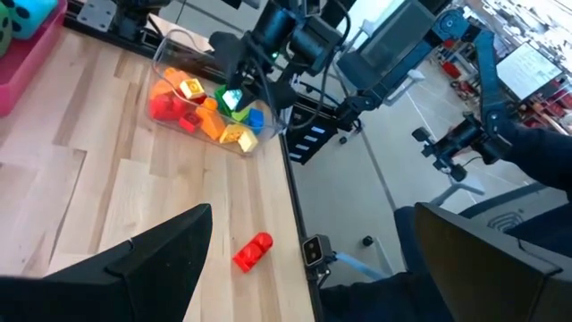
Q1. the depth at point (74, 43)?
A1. about 53.0 cm

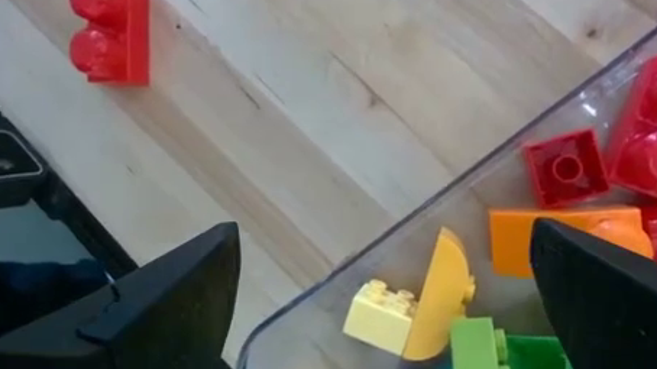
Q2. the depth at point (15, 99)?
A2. about 33.9 cm

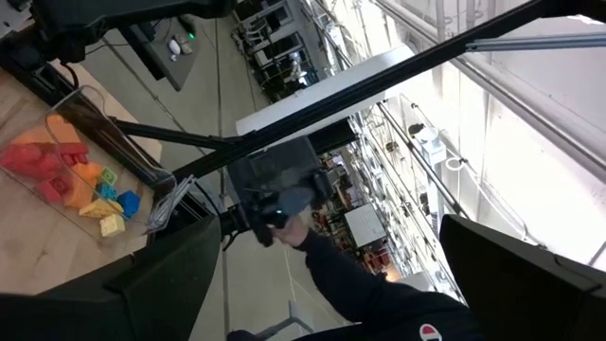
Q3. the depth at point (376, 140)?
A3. about 509.1 cm

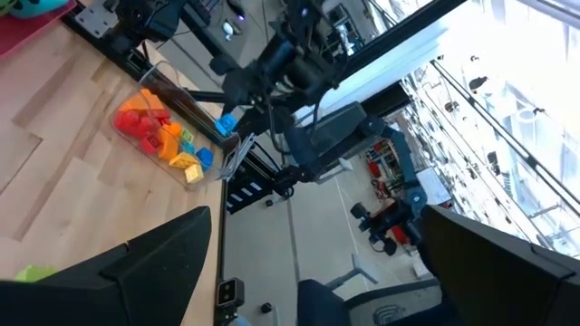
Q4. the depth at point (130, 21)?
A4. about 58.4 cm

